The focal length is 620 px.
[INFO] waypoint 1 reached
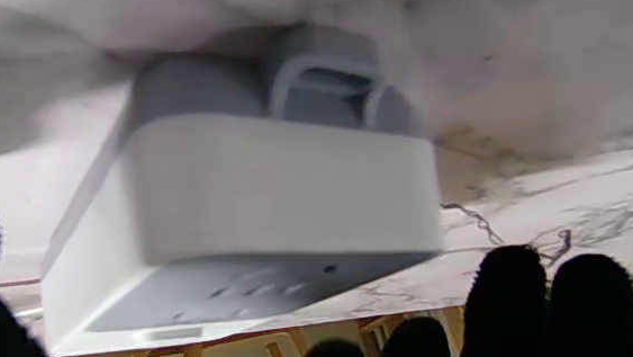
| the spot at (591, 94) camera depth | 0.117m |
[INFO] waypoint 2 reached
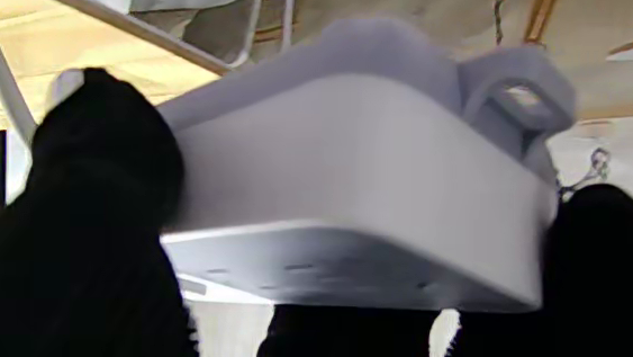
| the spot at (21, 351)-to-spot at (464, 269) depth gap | 0.024m |
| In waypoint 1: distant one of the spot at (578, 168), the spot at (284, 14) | the spot at (578, 168) |
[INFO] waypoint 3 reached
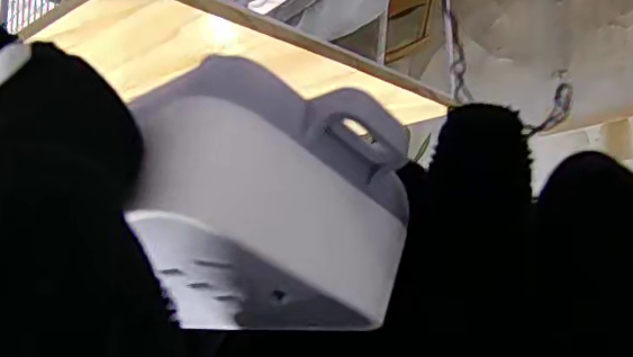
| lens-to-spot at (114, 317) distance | 0.065m |
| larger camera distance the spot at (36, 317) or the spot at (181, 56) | the spot at (181, 56) |
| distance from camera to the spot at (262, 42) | 0.303m |
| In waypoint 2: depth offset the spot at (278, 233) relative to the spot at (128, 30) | -0.247m |
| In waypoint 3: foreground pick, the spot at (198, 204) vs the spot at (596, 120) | the spot at (198, 204) |
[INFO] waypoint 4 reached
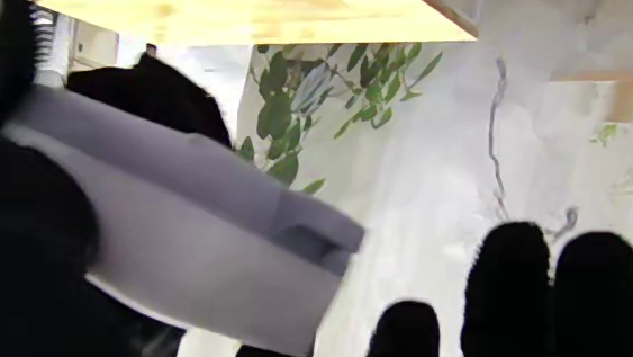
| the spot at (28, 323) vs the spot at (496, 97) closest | the spot at (28, 323) |
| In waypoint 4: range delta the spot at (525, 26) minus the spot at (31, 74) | 0.526m |
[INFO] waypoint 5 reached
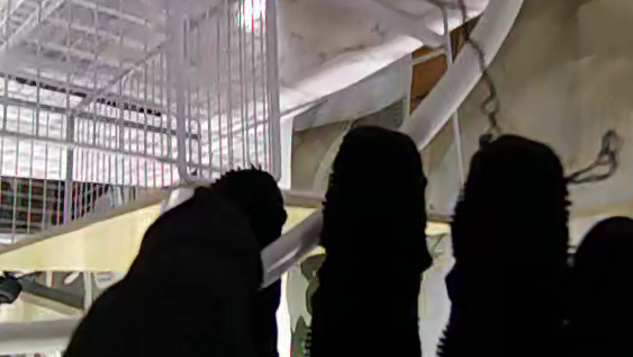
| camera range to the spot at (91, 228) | 0.367m |
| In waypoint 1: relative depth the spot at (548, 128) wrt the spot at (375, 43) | 0.044m |
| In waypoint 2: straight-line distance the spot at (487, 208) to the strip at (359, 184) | 0.024m |
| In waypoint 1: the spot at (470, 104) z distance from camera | 0.115m |
